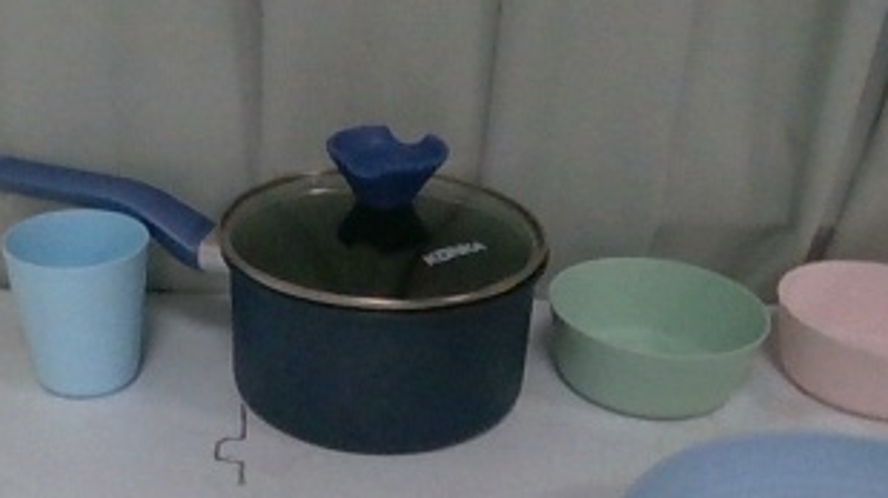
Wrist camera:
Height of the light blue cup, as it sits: 3 inches
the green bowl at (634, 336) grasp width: 4 inches
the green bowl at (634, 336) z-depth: 27 inches
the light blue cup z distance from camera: 23 inches
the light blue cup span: 4 inches
